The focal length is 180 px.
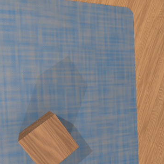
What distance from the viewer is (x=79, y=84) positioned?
10.87 inches

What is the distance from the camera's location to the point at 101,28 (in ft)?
0.97

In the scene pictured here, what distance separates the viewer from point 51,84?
264 millimetres

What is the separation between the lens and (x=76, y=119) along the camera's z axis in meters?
0.27

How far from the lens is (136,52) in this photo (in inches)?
12.29

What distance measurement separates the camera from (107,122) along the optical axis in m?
0.28

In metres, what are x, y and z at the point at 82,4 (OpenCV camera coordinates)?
(0.001, -0.114, 0.288)

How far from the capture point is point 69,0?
283 millimetres

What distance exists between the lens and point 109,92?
29.0 cm

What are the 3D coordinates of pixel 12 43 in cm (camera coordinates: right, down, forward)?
(-9.3, -5.1, 25.3)

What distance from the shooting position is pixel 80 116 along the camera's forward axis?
0.27 m

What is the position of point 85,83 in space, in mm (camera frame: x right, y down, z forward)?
(6, 3, 280)

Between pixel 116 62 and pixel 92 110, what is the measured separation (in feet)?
0.28
